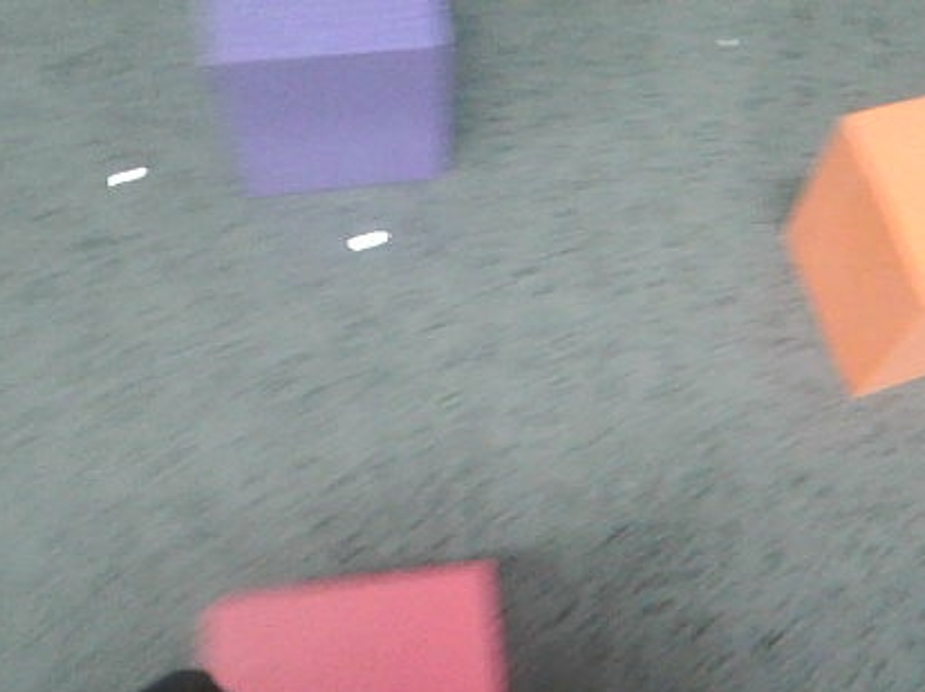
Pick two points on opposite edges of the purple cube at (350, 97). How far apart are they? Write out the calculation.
Real size ≈ 6.1 cm
Edge pixels: (220, 97), (451, 97)
Size in the image = 451 − 220 = 231 px
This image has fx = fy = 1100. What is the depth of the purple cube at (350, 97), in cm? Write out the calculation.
Depth = focal length × real size ÷ size in the image = 1100 × 6.1 ÷ 231 = 29.0 cm
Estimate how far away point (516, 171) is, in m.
0.353
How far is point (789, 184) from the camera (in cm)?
36.4
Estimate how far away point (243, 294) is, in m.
0.326
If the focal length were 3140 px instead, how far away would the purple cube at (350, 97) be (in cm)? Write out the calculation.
Depth = focal length × real size ÷ size in the image = 3140 × 6.1 ÷ 231 = 82.9 cm
